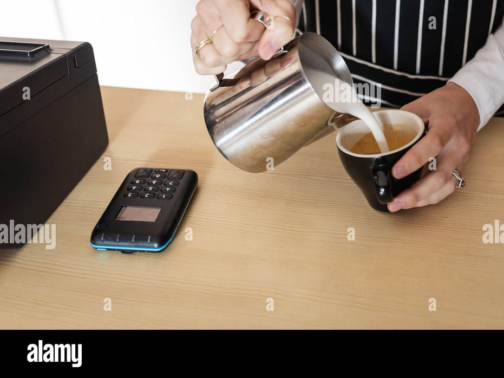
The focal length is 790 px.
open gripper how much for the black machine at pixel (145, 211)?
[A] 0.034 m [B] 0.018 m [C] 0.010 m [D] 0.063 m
D
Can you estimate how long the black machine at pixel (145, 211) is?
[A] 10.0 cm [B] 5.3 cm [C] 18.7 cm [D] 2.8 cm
A
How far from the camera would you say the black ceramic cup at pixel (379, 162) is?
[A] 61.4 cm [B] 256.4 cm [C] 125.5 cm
A
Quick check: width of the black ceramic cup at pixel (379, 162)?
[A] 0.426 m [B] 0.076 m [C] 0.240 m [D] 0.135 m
B
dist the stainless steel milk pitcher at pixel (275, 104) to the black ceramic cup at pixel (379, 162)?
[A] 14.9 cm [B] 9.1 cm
B
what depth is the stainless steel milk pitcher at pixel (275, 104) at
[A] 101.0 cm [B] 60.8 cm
B
